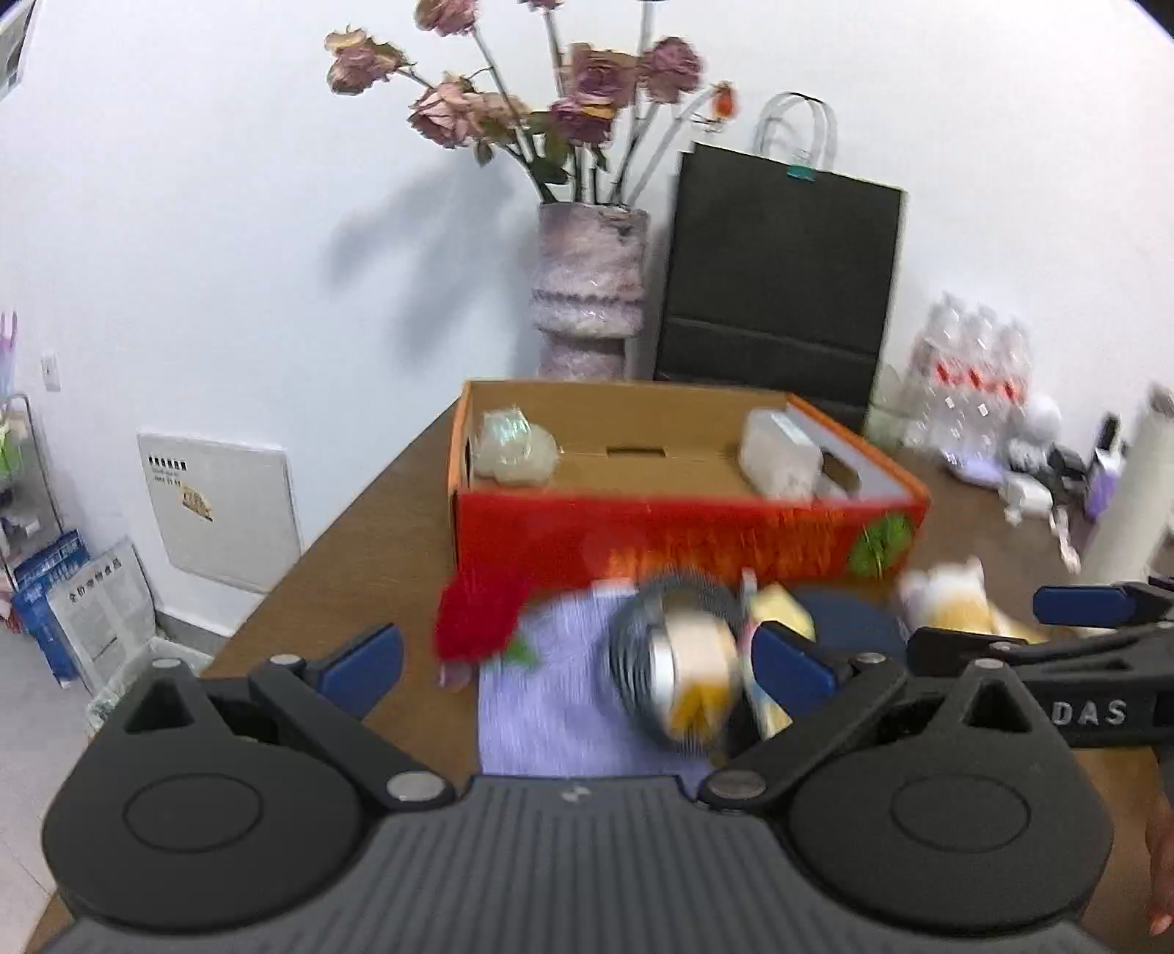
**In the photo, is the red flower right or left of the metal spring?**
Left

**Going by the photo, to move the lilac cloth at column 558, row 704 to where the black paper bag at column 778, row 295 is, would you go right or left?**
Right

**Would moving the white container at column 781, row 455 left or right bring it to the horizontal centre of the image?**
Left

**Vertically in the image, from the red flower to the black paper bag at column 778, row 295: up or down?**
Up

